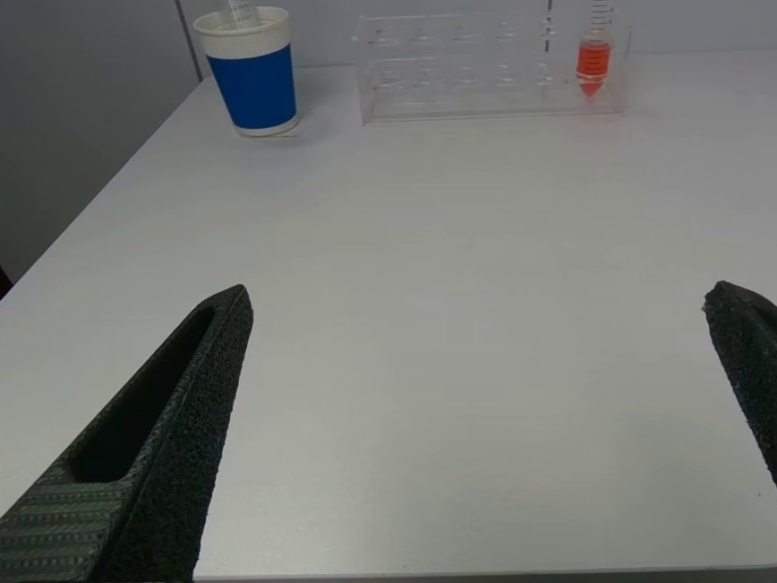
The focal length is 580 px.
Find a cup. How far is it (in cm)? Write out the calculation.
Position in the image: (249, 50)
Opposite edges: (215, 77), (291, 67)
Size in pixels = sqrt((291 - 215)**2 + (77 - 67)**2) = 77 px
Real size ~ 6.5 cm
Depth = focal length * real size / size in pixels = 580 * 6.5 / 77 = 49.0 cm
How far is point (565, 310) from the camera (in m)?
0.326
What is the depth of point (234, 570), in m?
0.224
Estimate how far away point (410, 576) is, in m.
0.220
